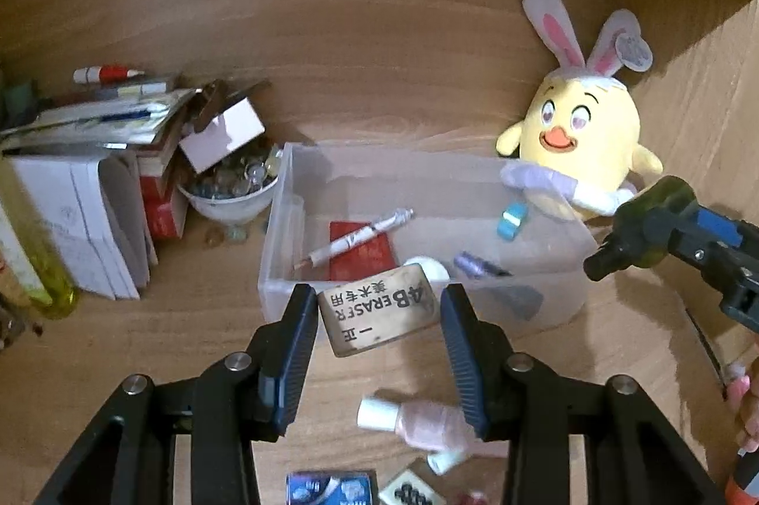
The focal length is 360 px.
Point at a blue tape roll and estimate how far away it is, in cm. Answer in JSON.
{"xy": [511, 227], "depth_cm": 34.4}
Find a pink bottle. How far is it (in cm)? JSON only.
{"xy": [428, 421], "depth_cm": 19.1}
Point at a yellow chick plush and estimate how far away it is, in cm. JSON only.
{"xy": [580, 141], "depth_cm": 33.3}
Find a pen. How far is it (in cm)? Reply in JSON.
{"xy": [355, 239], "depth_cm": 31.1}
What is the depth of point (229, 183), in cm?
29.0
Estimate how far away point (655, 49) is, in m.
0.311
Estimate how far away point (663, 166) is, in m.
0.334
